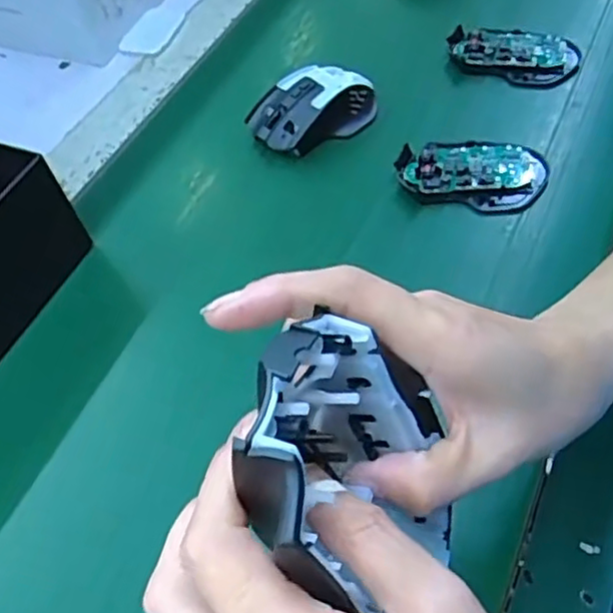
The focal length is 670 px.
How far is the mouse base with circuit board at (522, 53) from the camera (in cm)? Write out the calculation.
Opposite edges: (447, 47), (580, 67)
Physical size: about 11.7 cm
Size in the image = sqrt((580 - 447)^2 + (67 - 47)^2) = 134 px
Depth = focal length * physical size / size in the image = 670 * 11.7 / 134 = 58.5 cm
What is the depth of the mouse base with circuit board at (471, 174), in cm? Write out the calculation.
Opposite edges: (397, 176), (549, 176)
Physical size: about 11.7 cm
Size in the image = 549 - 397 = 152 px
Depth = focal length * physical size / size in the image = 670 * 11.7 / 152 = 51.6 cm
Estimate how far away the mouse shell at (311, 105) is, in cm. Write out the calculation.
Opposite edges: (249, 132), (373, 85)
Physical size: about 10.7 cm
Size in the image = sqrt((373 - 249)^2 + (132 - 85)^2) = 133 px
Depth = focal length * physical size / size in the image = 670 * 10.7 / 133 = 53.9 cm
